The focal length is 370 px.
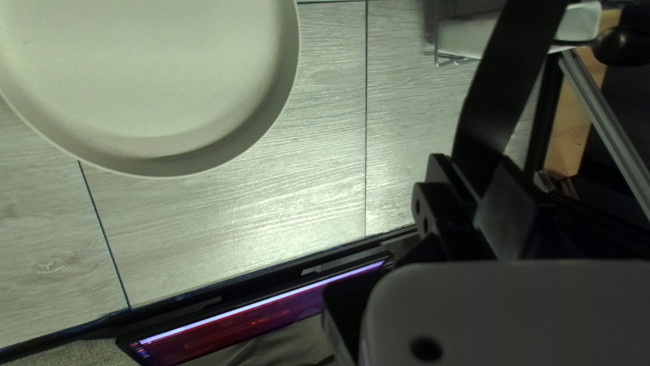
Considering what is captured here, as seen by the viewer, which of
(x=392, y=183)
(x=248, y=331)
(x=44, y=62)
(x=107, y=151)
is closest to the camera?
(x=44, y=62)

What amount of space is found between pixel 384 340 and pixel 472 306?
1.9cm

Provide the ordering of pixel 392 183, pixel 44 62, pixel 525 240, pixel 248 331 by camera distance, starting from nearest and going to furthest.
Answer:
pixel 525 240 < pixel 44 62 < pixel 392 183 < pixel 248 331

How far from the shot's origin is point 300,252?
0.489 m

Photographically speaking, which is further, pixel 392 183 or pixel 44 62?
pixel 392 183

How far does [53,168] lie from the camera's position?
0.332 m

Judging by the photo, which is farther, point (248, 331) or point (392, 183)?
point (248, 331)

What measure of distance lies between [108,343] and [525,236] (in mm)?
462

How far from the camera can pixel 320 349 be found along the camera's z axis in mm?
931

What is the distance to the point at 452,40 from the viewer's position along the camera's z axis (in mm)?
392

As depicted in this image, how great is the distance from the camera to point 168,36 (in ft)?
1.087

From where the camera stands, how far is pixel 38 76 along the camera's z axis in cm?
30.0

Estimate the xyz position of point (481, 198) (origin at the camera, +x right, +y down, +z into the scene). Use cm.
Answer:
(6.6, 0.6, 15.0)

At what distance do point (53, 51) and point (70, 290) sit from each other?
0.238 metres

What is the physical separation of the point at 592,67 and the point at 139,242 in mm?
702

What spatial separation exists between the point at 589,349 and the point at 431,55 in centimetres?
45.6

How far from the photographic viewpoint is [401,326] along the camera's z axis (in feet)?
0.226

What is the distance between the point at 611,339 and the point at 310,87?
1.236 ft

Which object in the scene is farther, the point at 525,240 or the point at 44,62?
the point at 44,62

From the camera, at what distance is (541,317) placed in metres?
0.068

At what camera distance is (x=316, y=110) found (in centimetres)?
42.5

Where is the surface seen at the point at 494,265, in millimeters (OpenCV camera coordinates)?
(38, 18, 80)

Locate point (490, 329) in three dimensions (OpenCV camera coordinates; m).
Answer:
(0.031, 0.027, 0.067)
